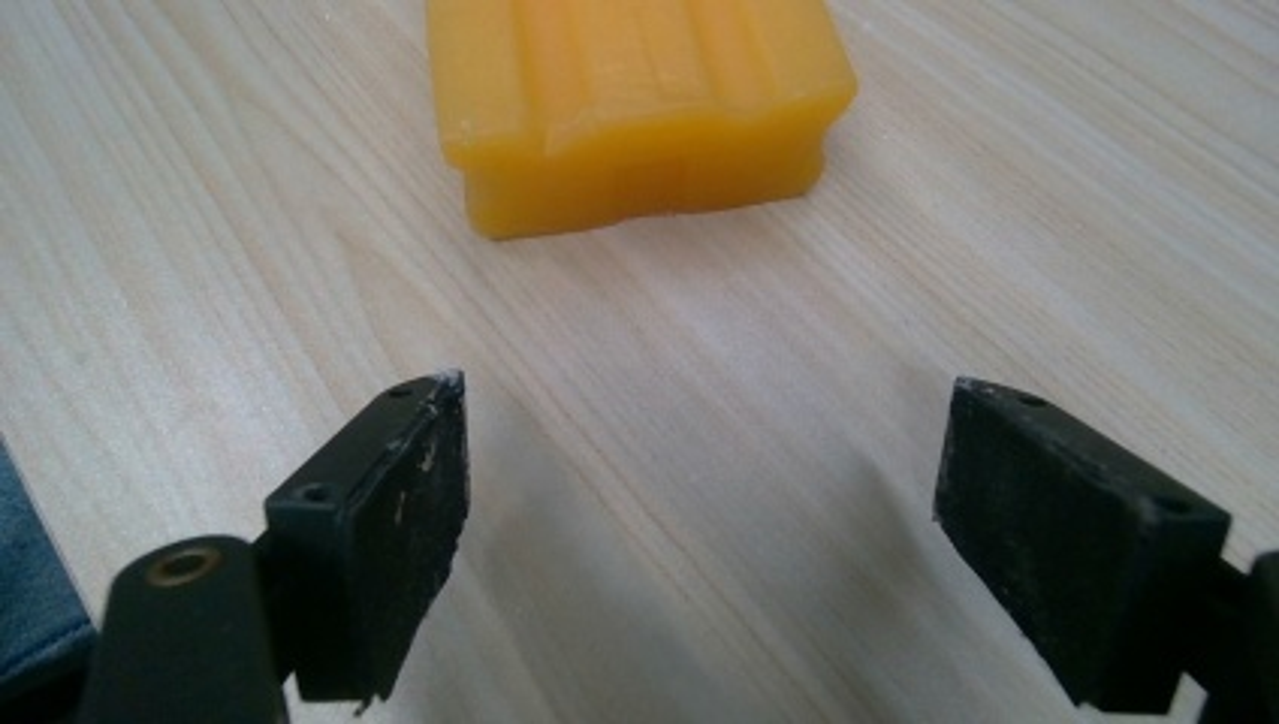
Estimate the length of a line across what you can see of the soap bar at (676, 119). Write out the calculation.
Physical size ≈ 6.9 cm
Opposite edges: (438, 119), (834, 119)
Size in pixels = 834 − 438 = 396 px
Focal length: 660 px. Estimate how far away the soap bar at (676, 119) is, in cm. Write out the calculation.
Distance from the camera = focal length × physical size / size in pixels = 660 × 6.9 / 396 = 11.5 cm
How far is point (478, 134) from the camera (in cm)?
10.9
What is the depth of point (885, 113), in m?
0.148
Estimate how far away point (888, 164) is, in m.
0.143
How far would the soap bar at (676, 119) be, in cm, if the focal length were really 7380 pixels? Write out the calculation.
Distance from the camera = focal length × physical size / size in pixels = 7380 × 6.9 / 396 = 128.6 cm
